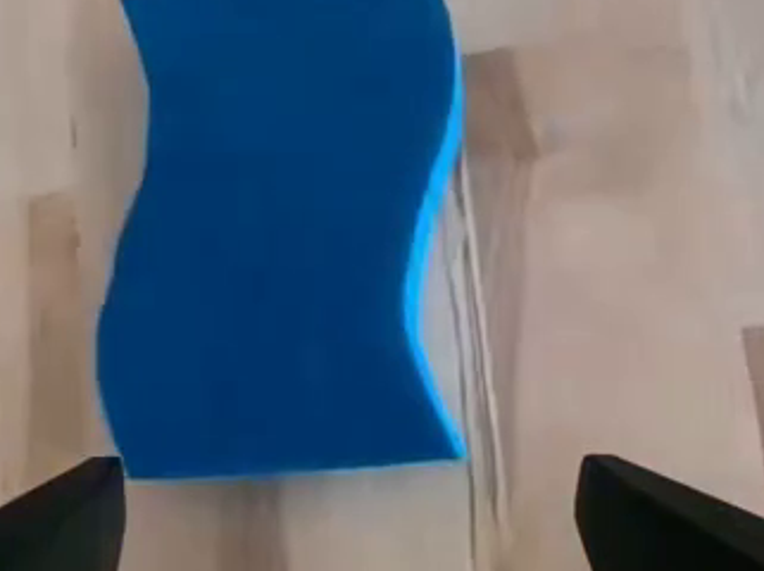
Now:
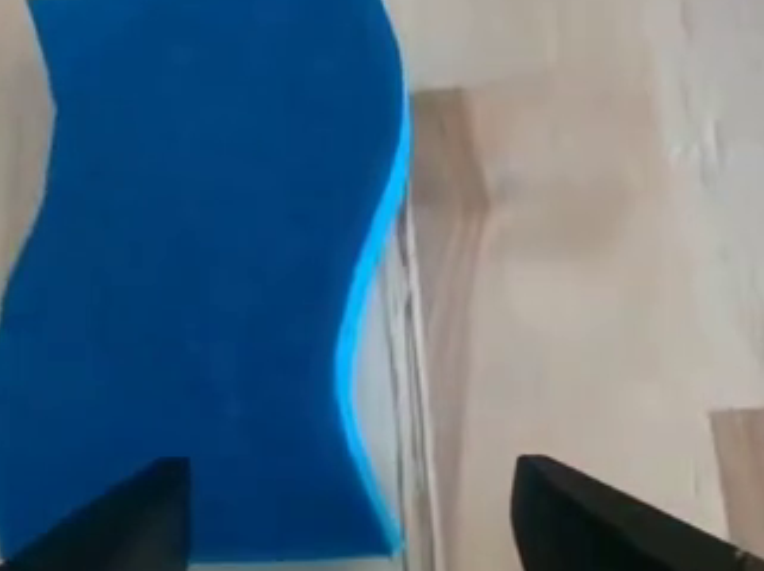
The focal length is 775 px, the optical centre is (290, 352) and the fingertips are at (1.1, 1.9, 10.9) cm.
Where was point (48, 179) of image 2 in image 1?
[148, 155]
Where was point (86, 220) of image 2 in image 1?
[183, 187]
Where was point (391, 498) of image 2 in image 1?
[456, 418]
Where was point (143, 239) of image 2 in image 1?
[233, 202]
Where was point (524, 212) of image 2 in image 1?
[570, 158]
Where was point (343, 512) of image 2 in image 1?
[414, 426]
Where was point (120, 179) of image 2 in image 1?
[210, 151]
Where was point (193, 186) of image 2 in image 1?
[273, 154]
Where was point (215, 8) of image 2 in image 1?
out of view
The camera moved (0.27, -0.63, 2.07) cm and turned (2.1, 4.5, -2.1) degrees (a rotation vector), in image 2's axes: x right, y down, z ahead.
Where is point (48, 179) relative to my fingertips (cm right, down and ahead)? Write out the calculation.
Same point in image 1: (148, 155)
Lens distortion: small
With the camera's turn undone = (148, 155) rotated by (-2.1, -4.5, 2.1) degrees = (93, 176)
Parallax in x = 93 - 48 = 45 px
Pixels from centre = 93 - 290 = -197 px
Depth = (focal length * move right - pixels from centre * move ahead) / parallax = (775 * 0.27 - (-197) * 2.07) / 45 = (209.25 - (-407.79)) / 45 = 617.04 / 45 = 13.7 cm
Right of the camera = (x - centre x) * depth / focal length = (48 - 290) * 13.7 / 775 = -4.3 cm
Down from the camera = (y - centre y) * depth / focal length = (179 - 352) * 13.7 / 775 = -3.1 cm
Offset = (right, down, depth) - fingertips = (-4.3, -3.1, 13.7) - (1.1, 1.9, 10.9) = (-5.4, -5.0, 2.8) cm
Between the fingers? no
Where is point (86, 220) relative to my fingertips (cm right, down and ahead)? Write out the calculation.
Same point in image 1: (183, 187)
Lens distortion: small
With the camera's turn undone = (183, 187) rotated by (-2.1, -4.5, 2.1) degrees = (127, 209)
Parallax in x = 127 - 86 = 41 px
Pixels from centre = 127 - 290 = -163 px
Depth = (focal length * move right - pixels from centre * move ahead) / parallax = (775 * 0.27 - (-163) * 2.07) / 41 = (209.25 - (-337.41)) / 41 = 546.66 / 41 = 13.3 cm
Right of the camera = (x - centre x) * depth / focal length = (86 - 290) * 13.3 / 775 = -3.5 cm
Down from the camera = (y - centre y) * depth / focal length = (220 - 352) * 13.3 / 775 = -2.3 cm
Offset = (right, down, depth) - fingertips = (-3.5, -2.3, 13.3) - (1.1, 1.9, 10.9) = (-4.6, -4.2, 2.4) cm
Between the fingers? no
